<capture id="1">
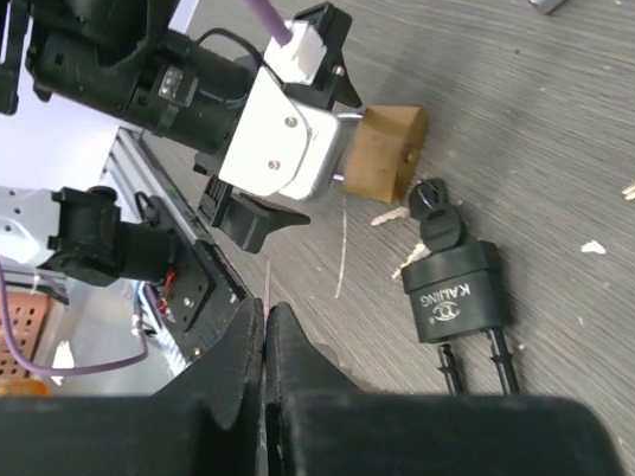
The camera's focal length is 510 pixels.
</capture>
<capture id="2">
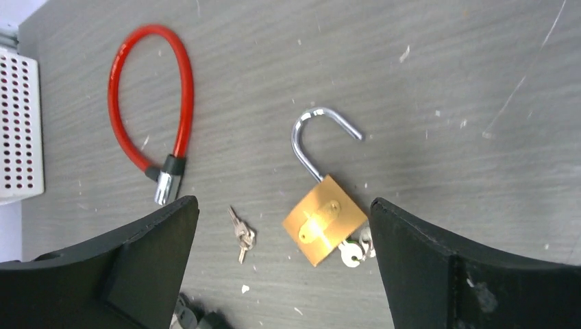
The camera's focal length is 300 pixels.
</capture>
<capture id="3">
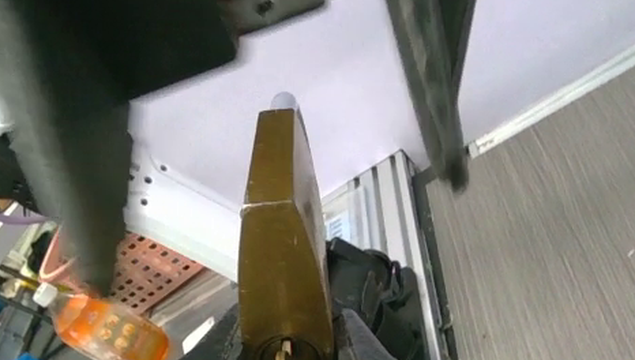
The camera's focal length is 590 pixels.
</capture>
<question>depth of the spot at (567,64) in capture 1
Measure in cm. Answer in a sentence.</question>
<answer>Seen from the camera, the spot at (567,64) in capture 1 lies at a depth of 29.7 centimeters.</answer>
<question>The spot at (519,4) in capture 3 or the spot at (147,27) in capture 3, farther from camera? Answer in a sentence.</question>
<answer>Seen from the camera, of the spot at (519,4) in capture 3 and the spot at (147,27) in capture 3 the further one is the spot at (519,4) in capture 3.</answer>
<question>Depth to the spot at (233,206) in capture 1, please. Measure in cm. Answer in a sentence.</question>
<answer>The estimated depth of the spot at (233,206) in capture 1 from the camera is 32.0 centimeters.</answer>
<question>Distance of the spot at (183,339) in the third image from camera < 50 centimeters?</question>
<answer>no</answer>
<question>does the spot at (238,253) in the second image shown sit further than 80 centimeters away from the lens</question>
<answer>no</answer>
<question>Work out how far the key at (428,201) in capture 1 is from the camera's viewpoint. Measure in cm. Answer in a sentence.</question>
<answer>The camera is separated from the key at (428,201) in capture 1 by 33.6 centimeters.</answer>
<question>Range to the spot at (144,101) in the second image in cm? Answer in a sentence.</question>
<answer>The spot at (144,101) in the second image appears at a camera distance of 41.0 centimeters.</answer>
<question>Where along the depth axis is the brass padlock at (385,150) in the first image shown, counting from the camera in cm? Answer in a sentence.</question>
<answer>Looking through the camera, the brass padlock at (385,150) in the first image shown is about 35.8 centimeters away.</answer>
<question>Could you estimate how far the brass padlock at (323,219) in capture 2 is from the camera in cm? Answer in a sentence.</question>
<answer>As far as I can tell, the brass padlock at (323,219) in capture 2 is 25.4 centimeters from the camera.</answer>
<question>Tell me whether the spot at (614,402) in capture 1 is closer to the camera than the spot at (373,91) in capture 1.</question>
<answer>yes</answer>
